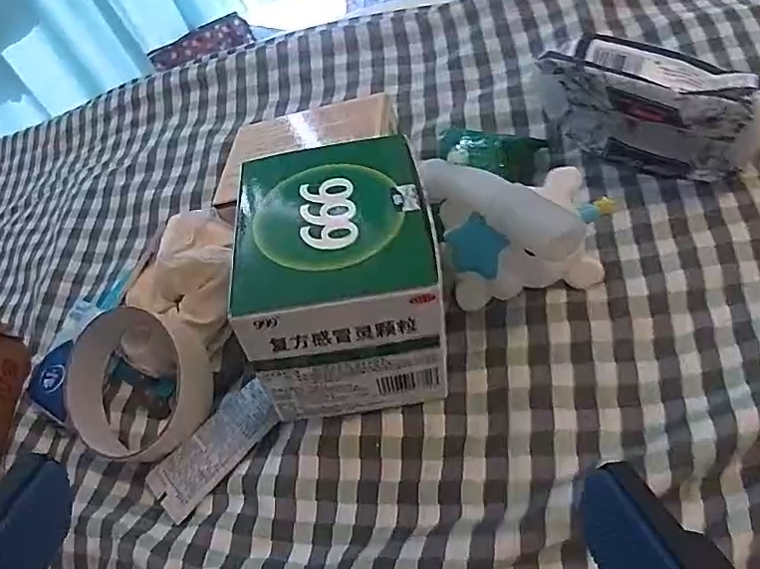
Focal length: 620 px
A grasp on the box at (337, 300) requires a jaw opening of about 7.5 cm.
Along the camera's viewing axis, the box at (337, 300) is 21.0 cm out.
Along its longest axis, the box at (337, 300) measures 11.4 cm.
